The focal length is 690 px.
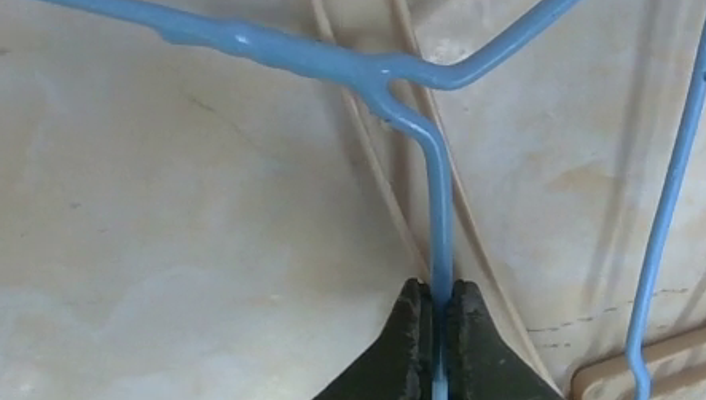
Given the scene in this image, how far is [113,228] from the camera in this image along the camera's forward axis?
0.136 metres

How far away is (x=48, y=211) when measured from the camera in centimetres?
13.2

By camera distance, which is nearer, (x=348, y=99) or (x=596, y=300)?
(x=348, y=99)

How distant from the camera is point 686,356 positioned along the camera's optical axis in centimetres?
18.5

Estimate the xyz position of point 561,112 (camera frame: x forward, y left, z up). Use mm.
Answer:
(148, -46, 19)

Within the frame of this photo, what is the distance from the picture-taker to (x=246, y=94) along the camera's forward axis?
131 millimetres

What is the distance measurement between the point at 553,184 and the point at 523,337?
0.133 ft

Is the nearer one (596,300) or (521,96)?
(521,96)

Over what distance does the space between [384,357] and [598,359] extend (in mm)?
106

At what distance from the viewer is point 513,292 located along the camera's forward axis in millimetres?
165

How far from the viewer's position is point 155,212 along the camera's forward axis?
13.7cm

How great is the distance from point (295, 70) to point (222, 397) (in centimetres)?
7.6

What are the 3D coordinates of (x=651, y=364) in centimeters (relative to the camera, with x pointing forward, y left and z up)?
(18.1, -8.3, -4.6)

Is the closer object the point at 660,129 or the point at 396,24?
the point at 396,24

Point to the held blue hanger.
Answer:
(233,37)

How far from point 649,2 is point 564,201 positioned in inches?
1.89

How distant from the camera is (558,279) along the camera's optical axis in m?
0.167

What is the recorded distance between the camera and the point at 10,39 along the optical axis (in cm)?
11.9
